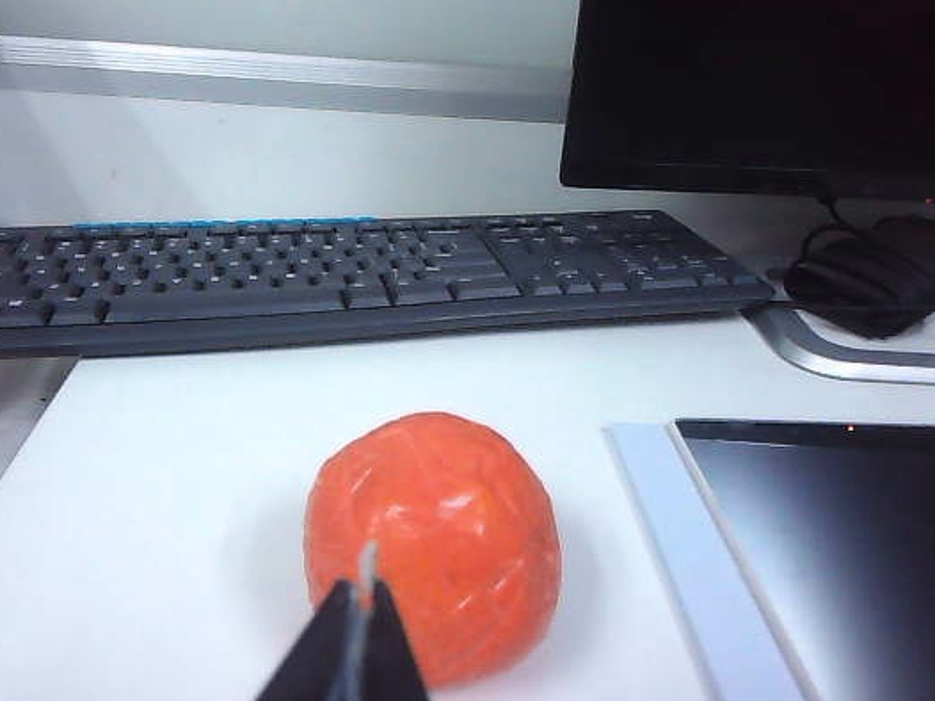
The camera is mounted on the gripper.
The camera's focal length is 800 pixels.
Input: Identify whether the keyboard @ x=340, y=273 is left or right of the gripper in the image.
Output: Left, as far as I can tell.
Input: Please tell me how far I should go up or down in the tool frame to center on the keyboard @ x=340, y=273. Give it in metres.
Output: The gripper should go 0.132 m down.
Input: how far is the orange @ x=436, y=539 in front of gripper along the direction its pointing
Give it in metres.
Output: 0.089 m ahead.
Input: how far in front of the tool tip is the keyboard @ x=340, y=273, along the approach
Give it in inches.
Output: It's 13.0 in.
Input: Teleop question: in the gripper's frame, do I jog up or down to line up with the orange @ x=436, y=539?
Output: The gripper should go down.
